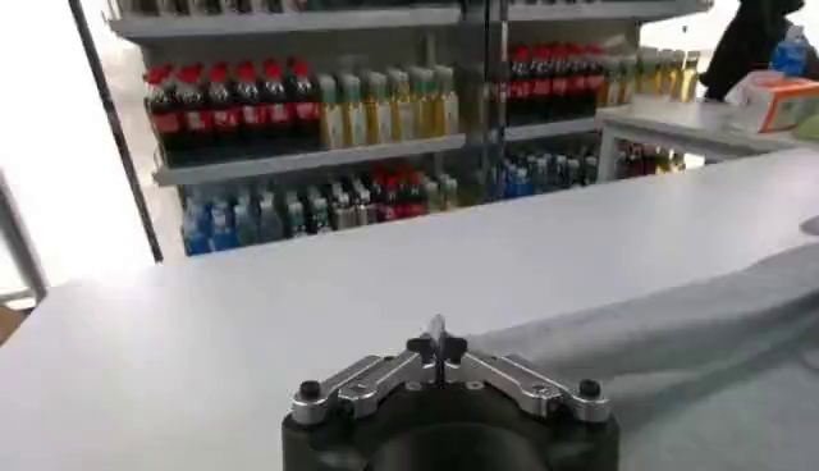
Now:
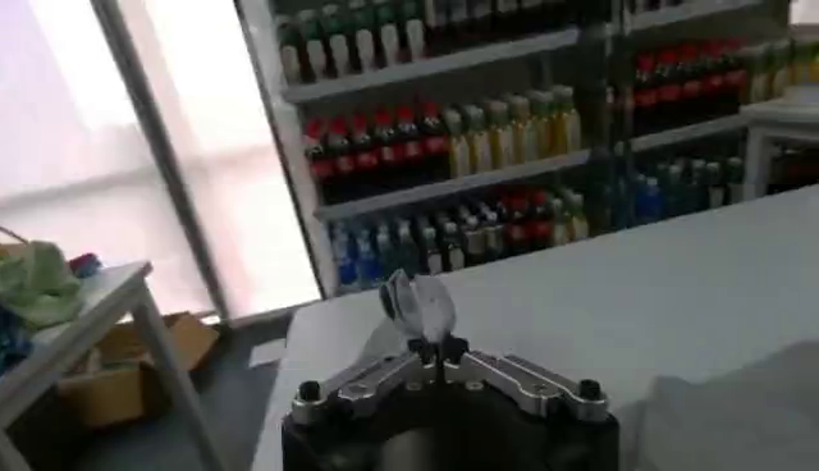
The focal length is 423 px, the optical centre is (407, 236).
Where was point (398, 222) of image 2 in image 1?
[262, 194]
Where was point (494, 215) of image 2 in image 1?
[367, 194]
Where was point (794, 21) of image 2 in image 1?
[641, 41]
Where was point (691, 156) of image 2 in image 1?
[556, 152]
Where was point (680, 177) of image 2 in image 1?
[546, 170]
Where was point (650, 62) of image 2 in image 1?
[526, 55]
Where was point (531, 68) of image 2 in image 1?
[416, 44]
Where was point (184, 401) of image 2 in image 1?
out of view
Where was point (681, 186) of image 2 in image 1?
[547, 178]
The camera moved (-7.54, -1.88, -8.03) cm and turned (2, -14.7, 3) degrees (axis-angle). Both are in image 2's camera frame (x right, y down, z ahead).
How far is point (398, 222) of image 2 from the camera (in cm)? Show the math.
Match in image 1: (262, 194)
Lens distortion: small
With the camera's turn undone = (262, 194) rotated by (-2, 14.7, -3) degrees = (374, 215)
Parallax in x = 374 - 398 = -24 px
Pixels from centre = 374 - 407 = -33 px
Depth = (focal length · move right - pixels from centre · move ahead) / parallax = (423 · (-7.54) - (-33) · (-8.03)) / (-24) = (-3189.42 - 264.99) / (-24) = -3454.41 / (-24) = 143.9 cm
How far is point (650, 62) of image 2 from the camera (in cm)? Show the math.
Match in image 1: (526, 55)
Lens distortion: small
With the camera's turn undone = (526, 55) rotated by (-2, 14.7, -3) degrees = (641, 44)
Parallax in y = 44 - 62 = -18 px
Pixels from centre = 44 - 236 = -192 px
Depth = (focal length · move down - pixels from centre · move ahead) / parallax = (423 · (-1.88) - (-192) · (-8.03)) / (-18) = (-795.24 - 1541.76) / (-18) = -2337 / (-18) = 129.8 cm
